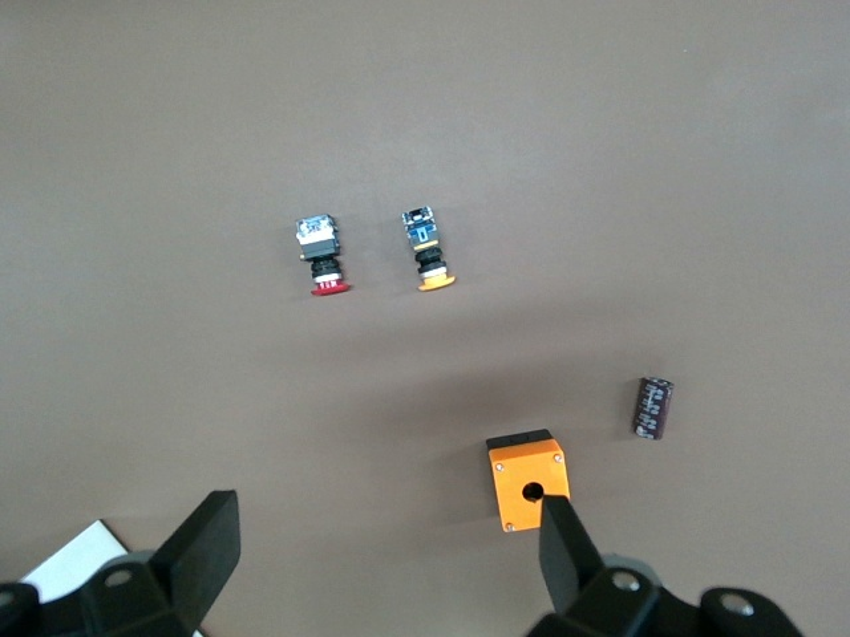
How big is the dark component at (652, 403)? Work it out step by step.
Physical span ≈ 6.4 cm
Opposite edges: (646, 436), (658, 378)
Span in the image = sqrt((658 - 646)^2 + (436 - 378)^2) = 59 px
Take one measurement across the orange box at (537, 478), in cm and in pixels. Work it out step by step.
Physical span ≈ 7.2 cm
Opposite edges: (496, 486), (566, 473)
Span in the image = sqrt((566 - 496)^2 + (486 - 473)^2) = 71 px
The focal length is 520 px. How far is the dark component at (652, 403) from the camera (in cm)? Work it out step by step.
Depth = focal length * physical span / span in the image = 520 * 6.4 / 59 = 56.4 cm
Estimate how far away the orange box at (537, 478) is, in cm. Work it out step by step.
Depth = focal length * physical span / span in the image = 520 * 7.2 / 71 = 52.7 cm
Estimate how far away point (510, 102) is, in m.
0.52
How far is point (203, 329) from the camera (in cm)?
55.5
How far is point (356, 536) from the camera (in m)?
0.59
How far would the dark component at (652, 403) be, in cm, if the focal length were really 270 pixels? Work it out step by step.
Depth = focal length * physical span / span in the image = 270 * 6.4 / 59 = 29.3 cm
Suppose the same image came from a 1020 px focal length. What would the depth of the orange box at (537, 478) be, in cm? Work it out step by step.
Depth = focal length * physical span / span in the image = 1020 * 7.2 / 71 = 103.4 cm
